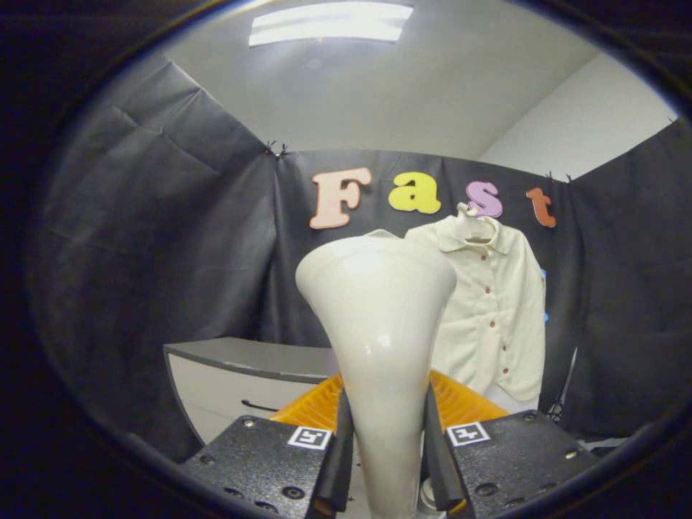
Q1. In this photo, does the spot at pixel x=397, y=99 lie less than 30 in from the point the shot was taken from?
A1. No

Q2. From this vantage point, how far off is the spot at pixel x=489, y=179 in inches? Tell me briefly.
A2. 39.1 in, roughly.

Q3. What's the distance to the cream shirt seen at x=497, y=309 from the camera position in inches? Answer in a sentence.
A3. The camera is 18.7 in from the cream shirt seen at x=497, y=309.

